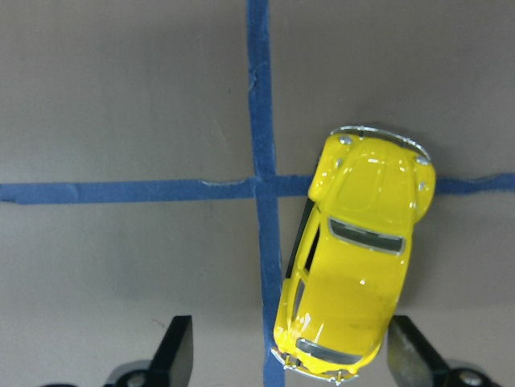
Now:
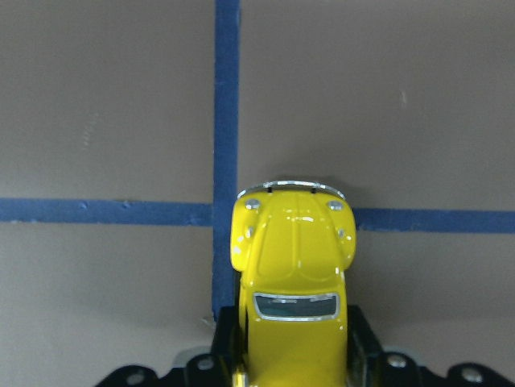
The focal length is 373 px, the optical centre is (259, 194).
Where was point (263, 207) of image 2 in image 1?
moved
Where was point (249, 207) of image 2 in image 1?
moved
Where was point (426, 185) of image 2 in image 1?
out of view
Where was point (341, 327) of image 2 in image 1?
moved
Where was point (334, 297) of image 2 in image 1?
moved
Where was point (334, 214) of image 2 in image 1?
moved
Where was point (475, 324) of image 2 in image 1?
out of view
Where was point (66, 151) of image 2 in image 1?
out of view
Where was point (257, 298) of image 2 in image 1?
moved
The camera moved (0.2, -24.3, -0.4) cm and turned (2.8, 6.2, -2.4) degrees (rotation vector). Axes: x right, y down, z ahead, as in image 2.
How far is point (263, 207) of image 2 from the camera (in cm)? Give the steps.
In image 1: it moved, so can't triangulate
Estimated depth ≈ 13.6 cm
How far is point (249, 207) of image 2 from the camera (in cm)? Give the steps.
In image 1: it moved, so can't triangulate
Estimated depth ≈ 13.7 cm
